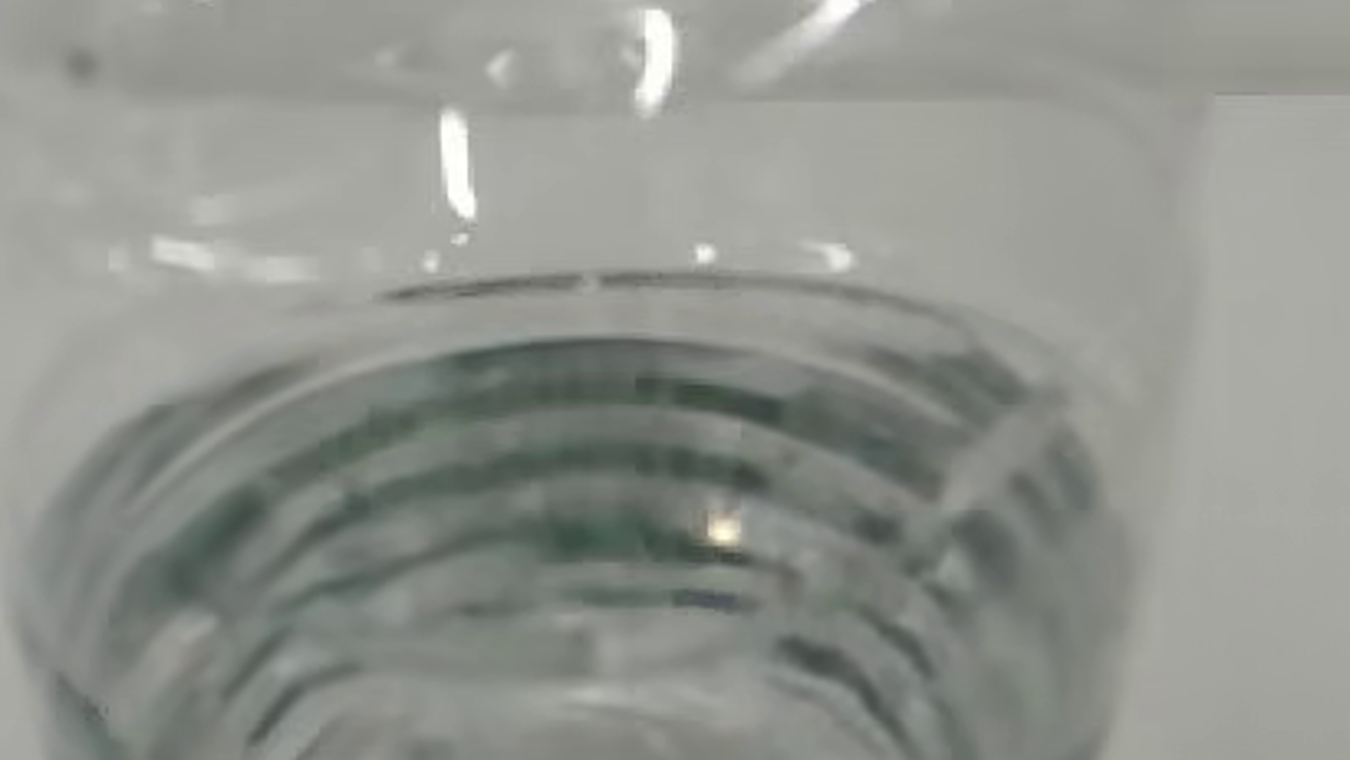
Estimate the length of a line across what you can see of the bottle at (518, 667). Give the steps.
Physical span ≈ 14.1 cm
Edges: (31, 667), (1114, 667)
Span in pixels = 1114 − 31 = 1083 px
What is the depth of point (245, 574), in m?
0.229
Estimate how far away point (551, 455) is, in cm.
25.7
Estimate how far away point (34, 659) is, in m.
0.215
